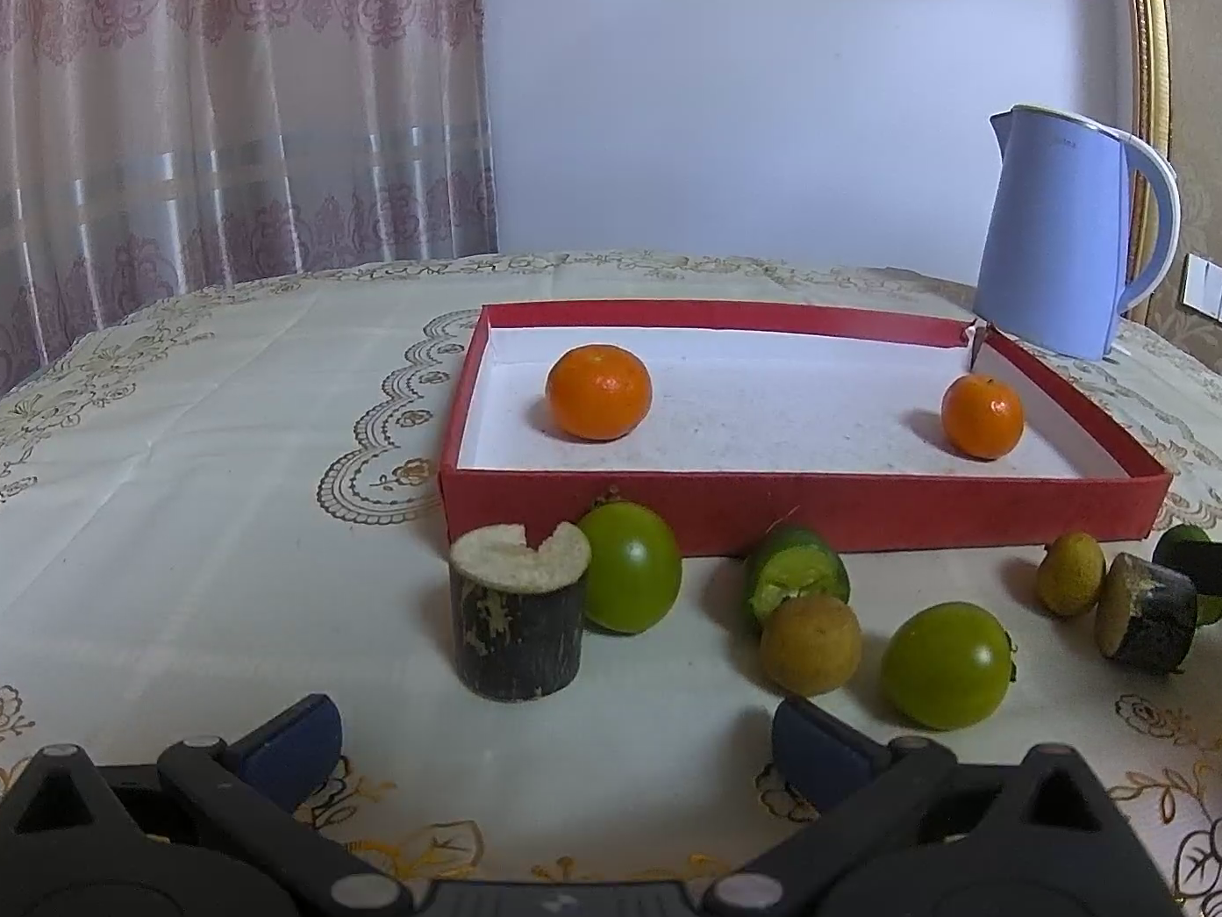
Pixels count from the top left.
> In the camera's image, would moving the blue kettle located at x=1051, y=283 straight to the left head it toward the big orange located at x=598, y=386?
yes
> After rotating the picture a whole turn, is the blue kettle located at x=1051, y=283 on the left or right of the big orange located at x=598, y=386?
right
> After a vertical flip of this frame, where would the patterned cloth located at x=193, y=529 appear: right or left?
left
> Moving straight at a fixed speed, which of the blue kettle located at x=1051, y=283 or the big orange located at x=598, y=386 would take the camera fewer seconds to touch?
the big orange
